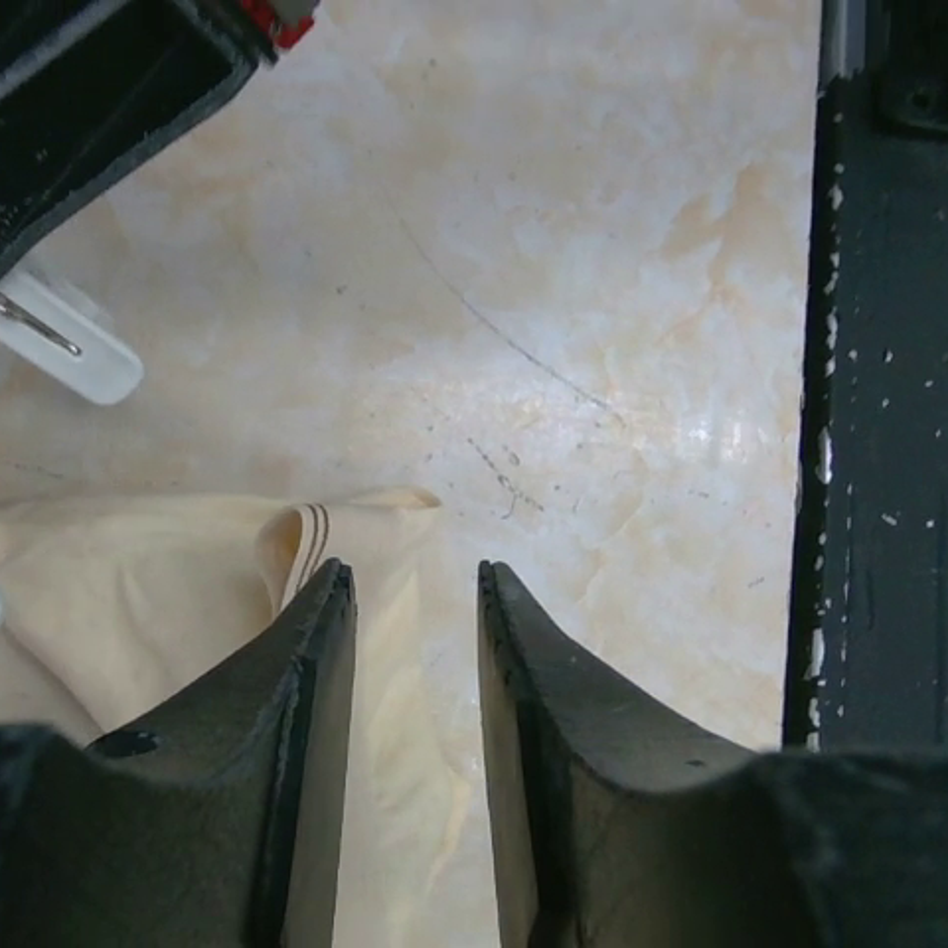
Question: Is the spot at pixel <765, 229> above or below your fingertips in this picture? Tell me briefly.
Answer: In the picture, the spot at pixel <765, 229> is above the fingertips.

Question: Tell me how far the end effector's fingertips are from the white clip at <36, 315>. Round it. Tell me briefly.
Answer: roughly 9 cm

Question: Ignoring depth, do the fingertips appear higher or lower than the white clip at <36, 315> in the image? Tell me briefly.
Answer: In the image, the fingertips appear lower than the white clip at <36, 315>.

